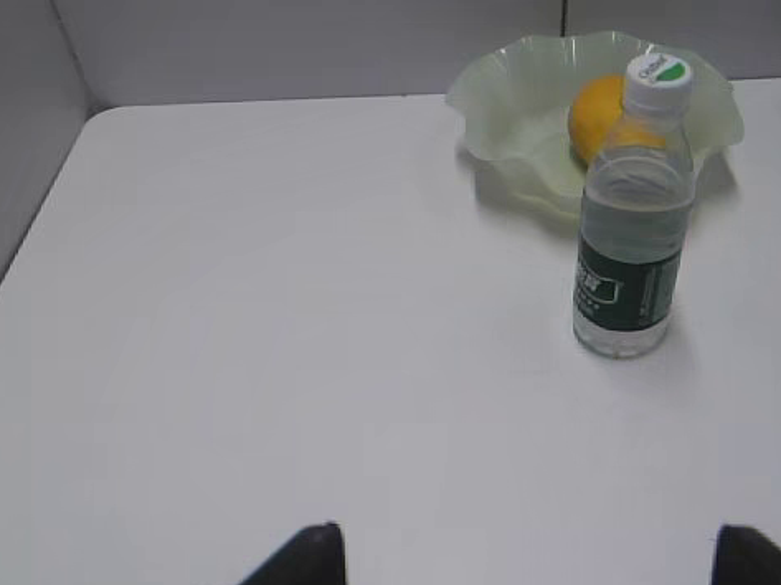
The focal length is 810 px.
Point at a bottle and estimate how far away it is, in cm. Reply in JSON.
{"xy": [641, 174], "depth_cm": 38.8}
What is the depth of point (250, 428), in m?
0.447
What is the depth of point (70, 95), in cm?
64.6
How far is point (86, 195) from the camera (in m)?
0.598
